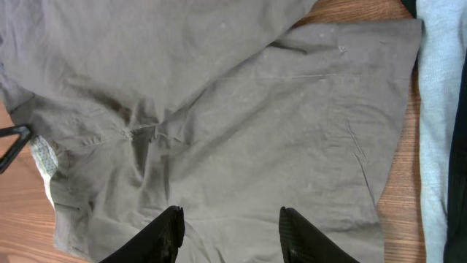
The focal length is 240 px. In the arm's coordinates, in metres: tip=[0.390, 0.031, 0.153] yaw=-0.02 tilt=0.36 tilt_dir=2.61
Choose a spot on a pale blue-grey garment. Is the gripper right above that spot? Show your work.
Pale blue-grey garment: at (441, 13)
Where the gripper would land: (281, 126)
Error right in the image ≈ 0.111 m
Error up in the image ≈ 0.098 m
Image right, in the arm's axes = (cos(yaw), sin(yaw)) = (cos(-0.02), sin(-0.02)) = (1.000, -0.020)
Image up, in the arm's axes = (-sin(yaw), cos(yaw)) = (0.020, 1.000)
Move = error right × image right + error up × image up = 0.111 × (1.000, -0.020) + 0.098 × (0.020, 1.000) = (0.113, 0.096) m
Goal = tip + move = (0.390, 0.031) + (0.113, 0.096) = (0.503, 0.127) m
Distance to move = √(0.113² + 0.096²) = 0.148 m
Lined up (within 0.02 m)? 0.148 ≥ 0.02, so no
